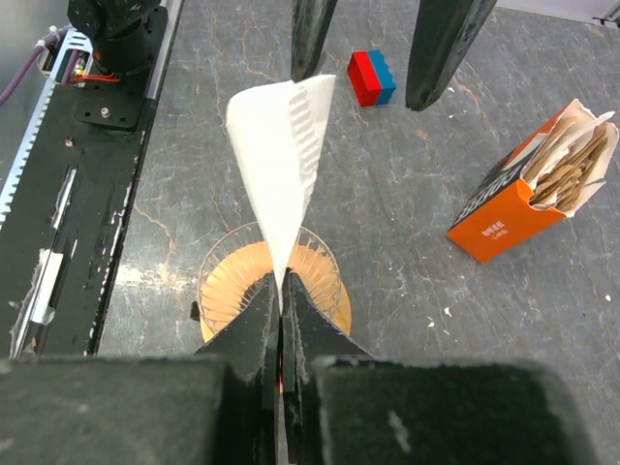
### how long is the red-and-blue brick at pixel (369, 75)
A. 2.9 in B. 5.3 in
A.

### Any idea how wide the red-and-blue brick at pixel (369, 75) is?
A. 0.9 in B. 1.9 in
B.

